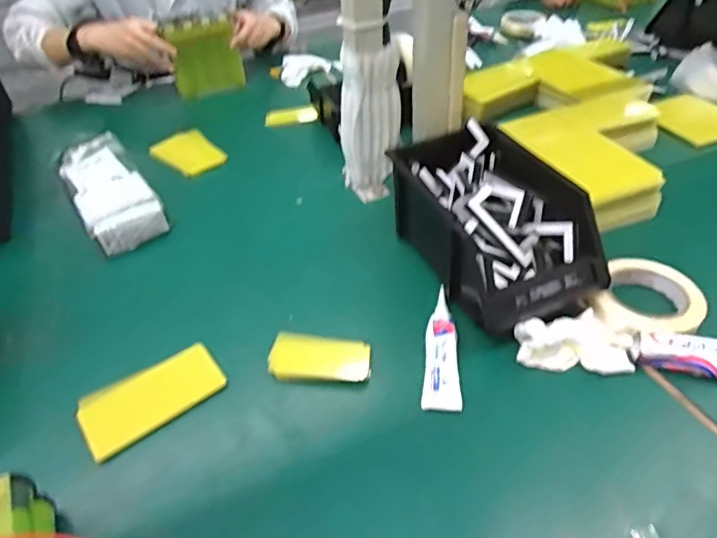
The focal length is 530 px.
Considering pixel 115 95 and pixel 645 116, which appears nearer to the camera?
pixel 645 116

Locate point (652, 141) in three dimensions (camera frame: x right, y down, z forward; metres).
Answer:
(0.478, -0.208, 0.854)

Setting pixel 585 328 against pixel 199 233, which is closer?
pixel 585 328

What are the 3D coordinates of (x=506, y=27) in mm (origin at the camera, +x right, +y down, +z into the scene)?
(357, -583, 1269)

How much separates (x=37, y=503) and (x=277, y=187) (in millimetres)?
522

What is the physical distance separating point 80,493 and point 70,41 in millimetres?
929

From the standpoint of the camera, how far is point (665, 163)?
32.80 inches

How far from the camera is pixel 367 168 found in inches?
31.49

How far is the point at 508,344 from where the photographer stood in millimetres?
565

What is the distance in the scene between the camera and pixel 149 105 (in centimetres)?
114.1

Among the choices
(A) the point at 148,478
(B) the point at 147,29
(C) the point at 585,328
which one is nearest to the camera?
(A) the point at 148,478

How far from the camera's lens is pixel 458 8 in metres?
0.730

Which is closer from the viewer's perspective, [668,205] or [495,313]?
[495,313]

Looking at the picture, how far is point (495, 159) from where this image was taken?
2.245ft

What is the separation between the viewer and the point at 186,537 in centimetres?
46.9

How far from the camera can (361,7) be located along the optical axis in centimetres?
65.7

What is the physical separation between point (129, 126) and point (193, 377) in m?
0.684

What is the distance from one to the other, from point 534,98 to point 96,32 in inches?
34.82

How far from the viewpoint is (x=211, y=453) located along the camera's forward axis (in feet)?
1.710

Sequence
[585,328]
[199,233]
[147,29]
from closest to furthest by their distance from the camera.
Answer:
[585,328], [199,233], [147,29]

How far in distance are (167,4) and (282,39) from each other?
0.272 m

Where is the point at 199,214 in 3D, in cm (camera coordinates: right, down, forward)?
(-23.9, -8.2, 79.2)

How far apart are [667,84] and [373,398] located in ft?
2.963
